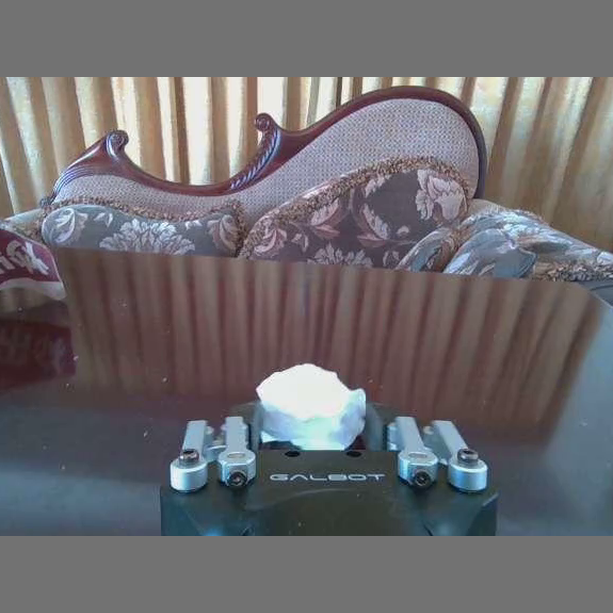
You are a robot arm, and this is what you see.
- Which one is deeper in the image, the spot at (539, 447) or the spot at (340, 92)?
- The spot at (340, 92).
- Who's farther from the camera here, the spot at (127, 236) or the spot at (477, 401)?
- The spot at (127, 236).
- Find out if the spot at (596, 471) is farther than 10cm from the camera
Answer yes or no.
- Yes.
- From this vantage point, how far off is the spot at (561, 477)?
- Approx. 20.8cm.
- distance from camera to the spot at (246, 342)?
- Approx. 30.6cm.
